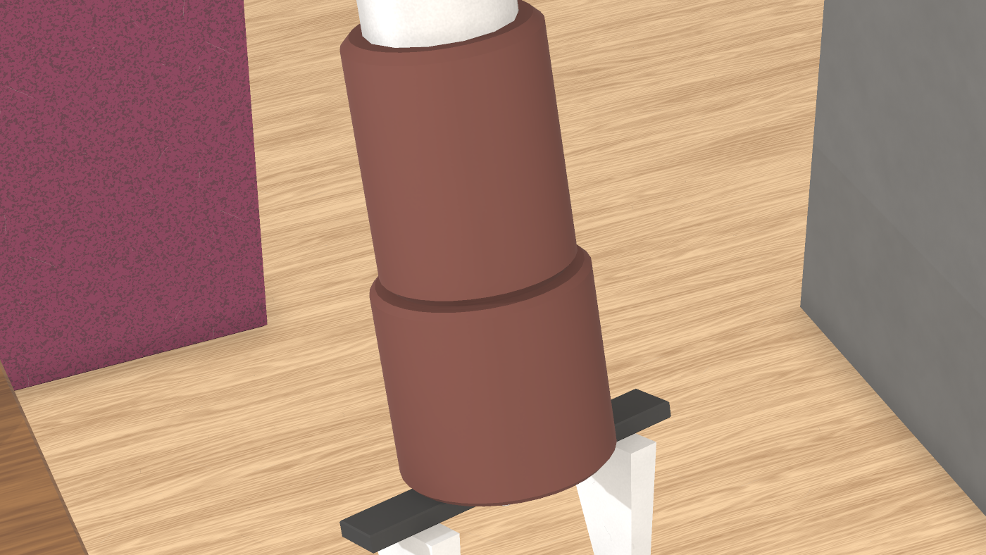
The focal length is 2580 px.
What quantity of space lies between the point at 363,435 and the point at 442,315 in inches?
69.25

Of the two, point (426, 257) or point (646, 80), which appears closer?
point (426, 257)

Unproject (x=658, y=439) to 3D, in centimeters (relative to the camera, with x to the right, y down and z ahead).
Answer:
(15.9, 15.6, 248.8)

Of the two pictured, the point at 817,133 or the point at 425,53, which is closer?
the point at 425,53

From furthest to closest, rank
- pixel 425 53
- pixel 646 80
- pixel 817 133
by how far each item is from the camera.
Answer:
1. pixel 646 80
2. pixel 817 133
3. pixel 425 53

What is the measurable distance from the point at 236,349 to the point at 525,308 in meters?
1.88

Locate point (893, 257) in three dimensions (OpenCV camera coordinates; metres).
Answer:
(0.378, -0.019, 2.435)

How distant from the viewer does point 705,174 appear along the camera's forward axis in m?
2.86

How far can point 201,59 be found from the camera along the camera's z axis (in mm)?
2428

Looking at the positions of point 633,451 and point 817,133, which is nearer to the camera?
point 633,451

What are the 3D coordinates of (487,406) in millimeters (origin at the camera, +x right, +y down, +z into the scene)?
(-2, 38, 754)

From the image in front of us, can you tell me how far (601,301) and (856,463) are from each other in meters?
0.35

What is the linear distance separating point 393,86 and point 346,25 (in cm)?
241.5

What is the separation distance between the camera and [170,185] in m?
2.49

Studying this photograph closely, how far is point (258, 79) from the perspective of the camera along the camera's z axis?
119.11 inches

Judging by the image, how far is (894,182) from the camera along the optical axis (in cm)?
239.8

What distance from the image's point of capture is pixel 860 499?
7.928ft

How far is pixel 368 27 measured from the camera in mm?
735

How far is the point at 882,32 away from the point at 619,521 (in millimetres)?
1588

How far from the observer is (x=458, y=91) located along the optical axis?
723mm

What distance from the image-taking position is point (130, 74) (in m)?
2.40

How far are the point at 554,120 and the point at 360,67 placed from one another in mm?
60

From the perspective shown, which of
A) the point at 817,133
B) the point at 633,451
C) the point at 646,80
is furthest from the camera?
the point at 646,80
